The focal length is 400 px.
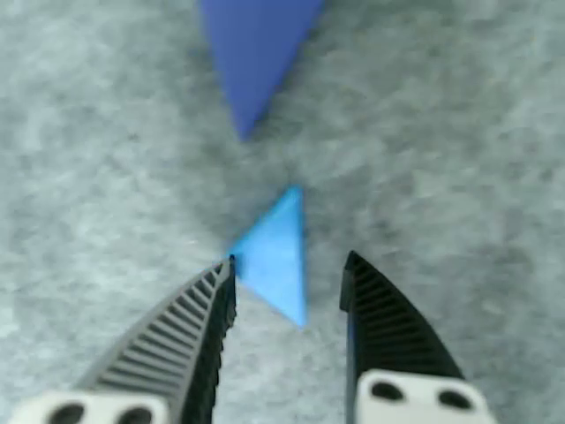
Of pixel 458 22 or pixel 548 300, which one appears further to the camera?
pixel 548 300

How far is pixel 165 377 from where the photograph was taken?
0.080 meters

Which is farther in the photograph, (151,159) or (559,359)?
(559,359)

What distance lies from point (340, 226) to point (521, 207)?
5.5 centimetres

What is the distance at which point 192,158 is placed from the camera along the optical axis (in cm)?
11.4

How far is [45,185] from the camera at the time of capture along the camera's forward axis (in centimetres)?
11.6

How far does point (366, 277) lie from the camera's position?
114mm

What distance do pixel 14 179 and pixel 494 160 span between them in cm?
13.9

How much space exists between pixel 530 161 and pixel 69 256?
14.2 cm

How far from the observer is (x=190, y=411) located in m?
0.076

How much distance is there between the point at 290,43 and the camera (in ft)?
0.308

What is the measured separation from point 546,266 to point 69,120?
15.3 cm

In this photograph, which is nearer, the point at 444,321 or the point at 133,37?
the point at 133,37

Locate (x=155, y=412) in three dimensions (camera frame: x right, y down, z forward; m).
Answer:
(-0.022, 0.034, 0.070)

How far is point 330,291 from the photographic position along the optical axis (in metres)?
0.133

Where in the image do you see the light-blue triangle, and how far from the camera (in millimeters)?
[274,252], 118 millimeters

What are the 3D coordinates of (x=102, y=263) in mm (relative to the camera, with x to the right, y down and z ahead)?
(-56, 16, 126)

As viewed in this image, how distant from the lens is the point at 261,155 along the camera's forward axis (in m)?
0.114
